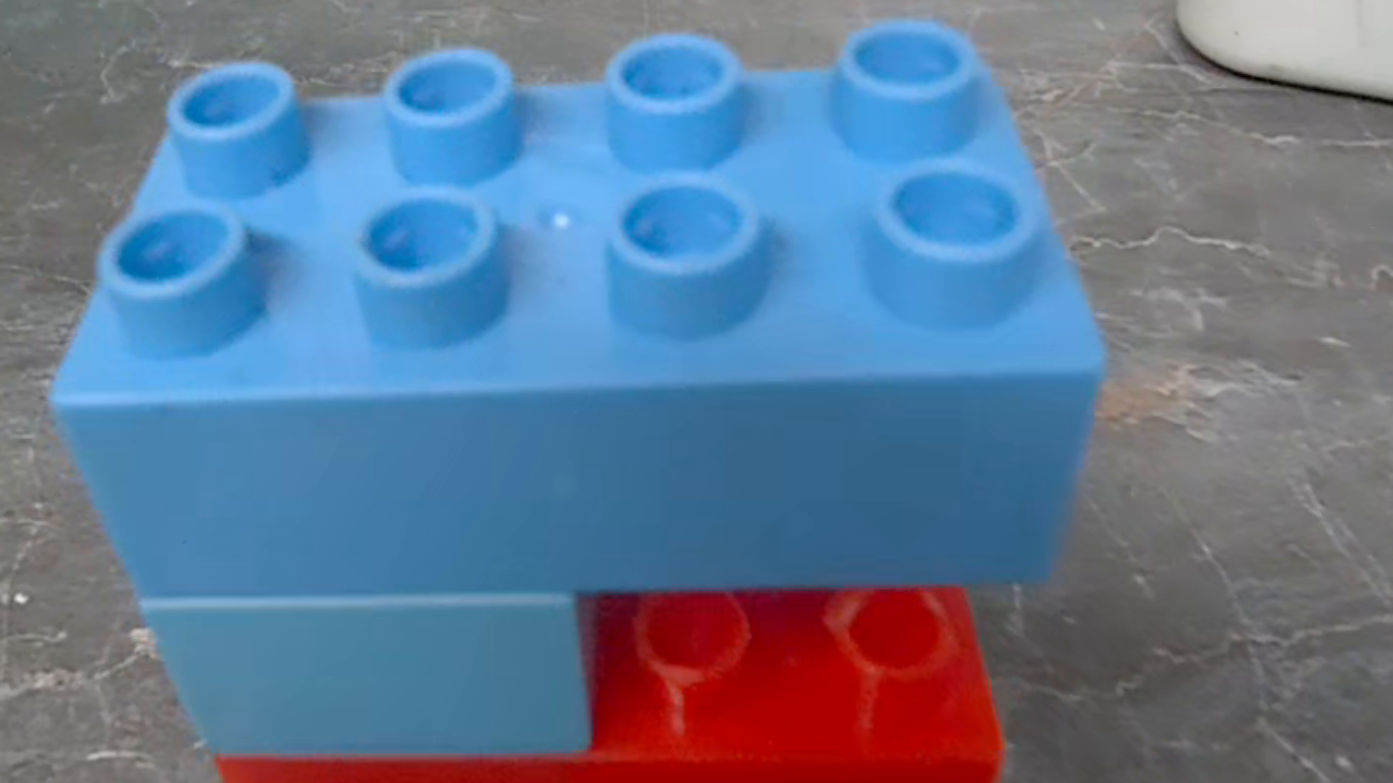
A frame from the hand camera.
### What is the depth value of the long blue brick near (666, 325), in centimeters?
It's 7.5 centimeters away.

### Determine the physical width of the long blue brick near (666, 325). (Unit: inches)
That'd be about 1.4 inches.

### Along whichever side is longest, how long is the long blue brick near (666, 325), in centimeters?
It measures roughly 6.3 centimeters.

